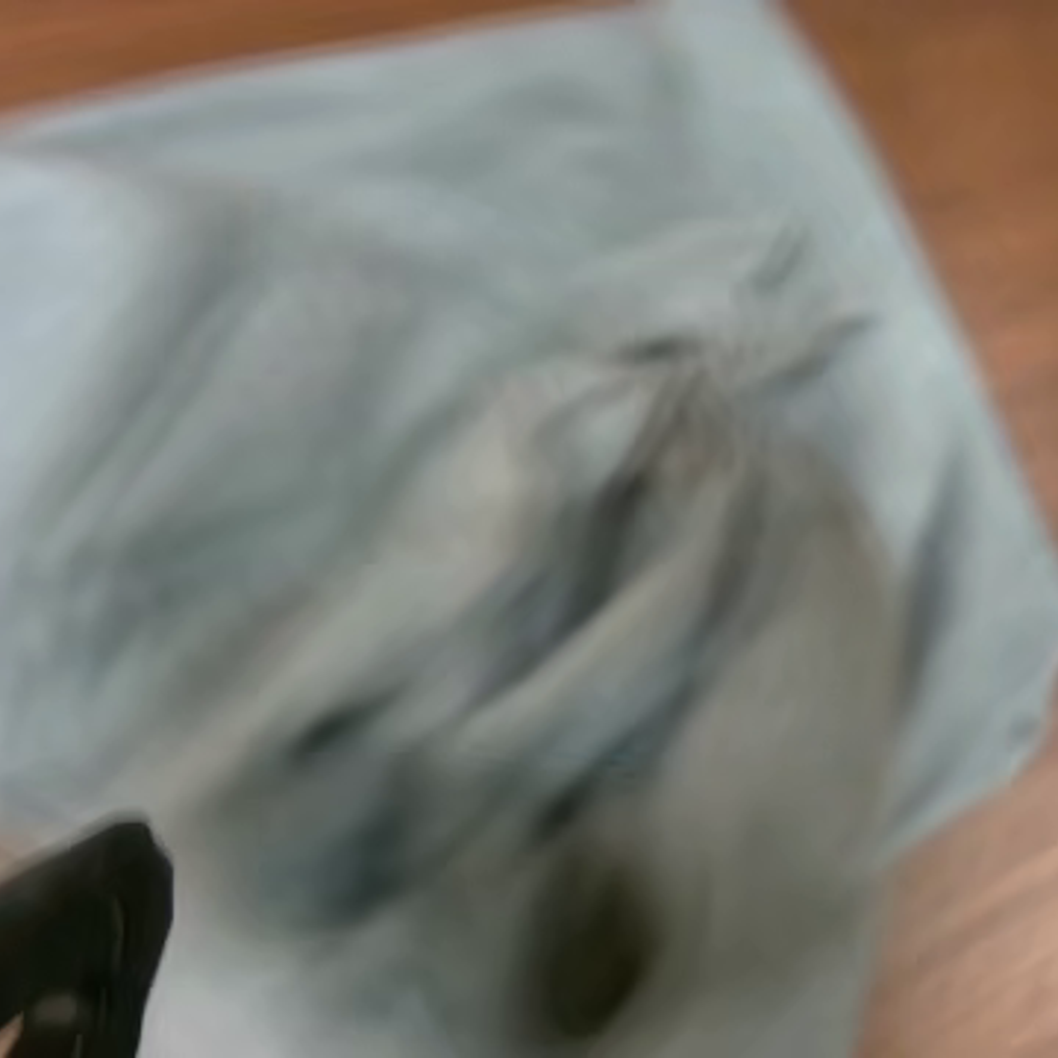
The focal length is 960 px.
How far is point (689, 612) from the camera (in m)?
0.216
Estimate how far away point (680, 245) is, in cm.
22.7
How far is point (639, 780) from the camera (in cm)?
20.7
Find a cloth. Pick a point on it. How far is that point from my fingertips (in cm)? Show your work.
Where the fingertips would meet: pixel (627, 869), depth ≈ 9.5 cm
Cloth: pixel (195, 312), depth ≈ 19.2 cm
Forward = object depth − fingertip depth = 19.2 − 9.5 = 9.7 cm
Right of the fingertips ≈ -8.9 cm
Down from the fingertips ≈ -7.8 cm
Straight-line distance = √(forward² + right² + down²) = √(9.7² + (-8.9)² + (-7.8)²) = 15.3 cm
